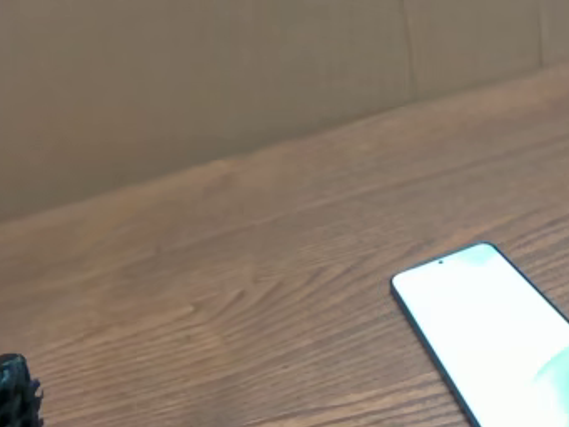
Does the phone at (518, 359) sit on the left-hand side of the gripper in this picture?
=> Nope.
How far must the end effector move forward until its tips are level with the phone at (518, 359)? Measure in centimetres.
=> 14.5 centimetres forward.
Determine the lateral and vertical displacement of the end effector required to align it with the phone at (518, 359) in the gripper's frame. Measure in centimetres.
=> 11.5 centimetres right; 12.9 centimetres down.
